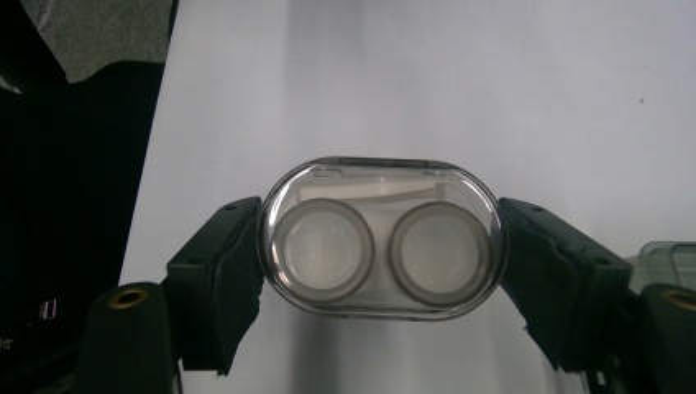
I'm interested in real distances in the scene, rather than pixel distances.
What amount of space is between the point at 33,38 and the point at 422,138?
0.428 meters

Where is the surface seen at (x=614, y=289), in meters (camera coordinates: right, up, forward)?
(0.047, -0.016, 0.062)

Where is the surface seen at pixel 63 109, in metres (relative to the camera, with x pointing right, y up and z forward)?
(-0.197, 0.061, 0.245)

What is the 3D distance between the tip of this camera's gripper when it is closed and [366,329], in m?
0.051

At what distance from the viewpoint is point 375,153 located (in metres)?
0.163

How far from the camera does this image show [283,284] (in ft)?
0.247

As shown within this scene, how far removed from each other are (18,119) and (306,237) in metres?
0.262

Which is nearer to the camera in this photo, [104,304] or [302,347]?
[104,304]

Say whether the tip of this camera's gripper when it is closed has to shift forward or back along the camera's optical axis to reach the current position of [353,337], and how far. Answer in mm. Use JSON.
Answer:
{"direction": "forward", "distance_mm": 24}

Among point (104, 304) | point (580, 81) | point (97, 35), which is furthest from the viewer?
point (97, 35)

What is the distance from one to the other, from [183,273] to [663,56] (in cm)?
25.7

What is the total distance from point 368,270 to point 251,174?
96 millimetres

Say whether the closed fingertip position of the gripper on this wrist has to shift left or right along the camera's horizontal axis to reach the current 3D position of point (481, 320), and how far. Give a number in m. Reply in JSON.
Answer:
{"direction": "right", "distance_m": 0.045}

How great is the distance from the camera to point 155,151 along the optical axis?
15.6 centimetres

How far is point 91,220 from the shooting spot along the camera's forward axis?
0.210 metres

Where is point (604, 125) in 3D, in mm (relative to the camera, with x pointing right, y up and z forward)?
(128, 36, 177)

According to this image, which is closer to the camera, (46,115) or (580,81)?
(580,81)

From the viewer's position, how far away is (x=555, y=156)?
169 mm

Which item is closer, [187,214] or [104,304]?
[104,304]

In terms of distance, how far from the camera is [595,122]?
177 mm

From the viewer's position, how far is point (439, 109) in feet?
0.568

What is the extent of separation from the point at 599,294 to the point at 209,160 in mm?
145

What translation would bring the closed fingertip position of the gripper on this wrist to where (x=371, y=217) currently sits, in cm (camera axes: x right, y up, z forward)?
(-0.3, 0.2, -3.1)

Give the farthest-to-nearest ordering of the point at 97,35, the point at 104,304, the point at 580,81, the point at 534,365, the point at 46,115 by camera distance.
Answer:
1. the point at 97,35
2. the point at 46,115
3. the point at 580,81
4. the point at 534,365
5. the point at 104,304

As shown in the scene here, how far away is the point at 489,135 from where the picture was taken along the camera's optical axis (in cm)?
17.0

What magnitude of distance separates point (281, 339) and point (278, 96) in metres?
0.108

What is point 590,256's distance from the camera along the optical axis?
64mm
